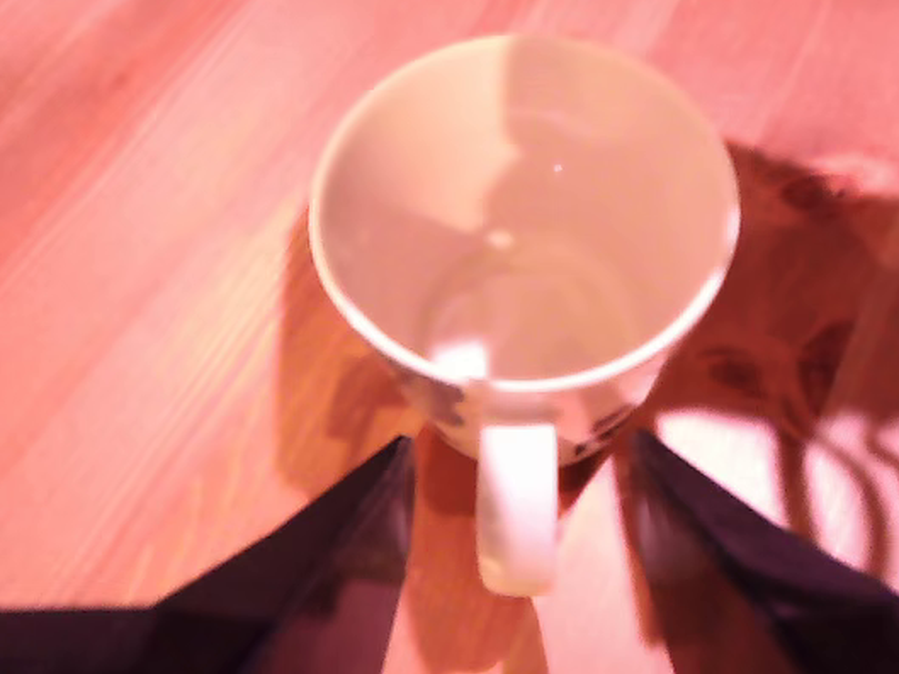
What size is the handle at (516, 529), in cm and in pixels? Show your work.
Physical size ≈ 3.2 cm
Opposite edges: (516, 425), (516, 595)
Size in the image = 595 - 425 = 170 px
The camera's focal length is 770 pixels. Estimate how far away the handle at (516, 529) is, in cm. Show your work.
Distance = focal length · physical size / size in the image = 770 · 3.2 / 170 = 14.5 cm
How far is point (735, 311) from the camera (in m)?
0.224
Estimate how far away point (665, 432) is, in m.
0.209
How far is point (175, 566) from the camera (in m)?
0.199
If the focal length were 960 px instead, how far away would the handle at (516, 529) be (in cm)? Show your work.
Distance = focal length · physical size / size in the image = 960 · 3.2 / 170 = 18.1 cm
